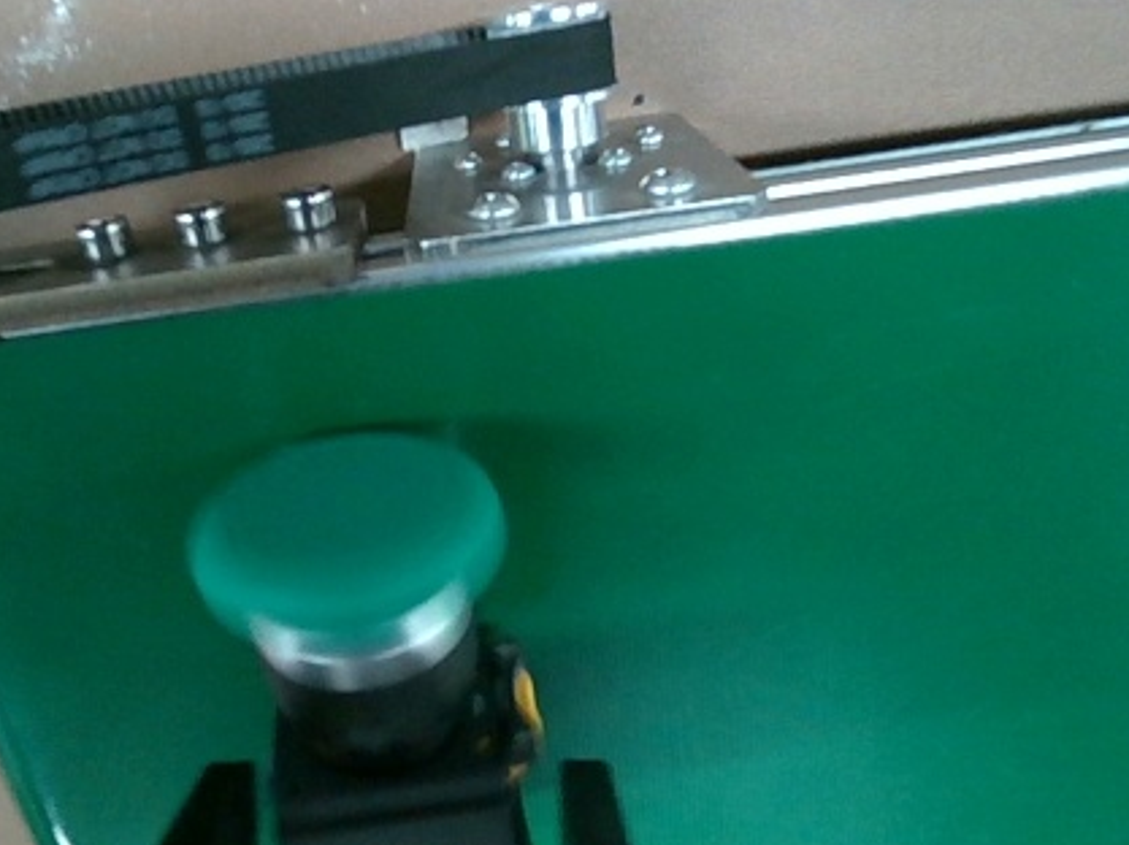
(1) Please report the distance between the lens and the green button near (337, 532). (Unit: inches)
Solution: 5.4 inches
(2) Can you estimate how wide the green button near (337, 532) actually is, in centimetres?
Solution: 4.2 centimetres
